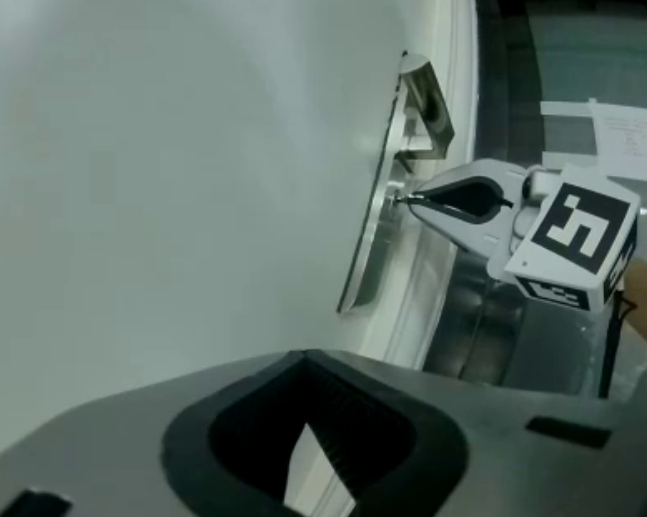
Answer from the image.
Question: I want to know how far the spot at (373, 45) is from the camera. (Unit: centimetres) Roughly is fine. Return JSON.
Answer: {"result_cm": 21}

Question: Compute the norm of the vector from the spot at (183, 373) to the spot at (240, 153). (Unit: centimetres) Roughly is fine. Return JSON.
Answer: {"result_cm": 14}

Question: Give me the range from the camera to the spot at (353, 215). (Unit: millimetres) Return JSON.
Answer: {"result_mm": 242}

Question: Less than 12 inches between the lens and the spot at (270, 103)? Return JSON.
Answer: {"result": true}

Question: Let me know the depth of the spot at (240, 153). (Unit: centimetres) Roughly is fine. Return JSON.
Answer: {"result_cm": 13}

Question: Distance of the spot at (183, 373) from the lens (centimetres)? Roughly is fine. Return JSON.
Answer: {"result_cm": 14}

